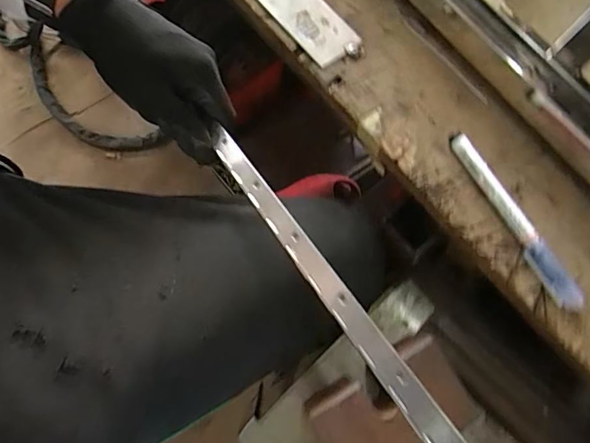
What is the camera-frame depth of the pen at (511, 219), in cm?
31.3
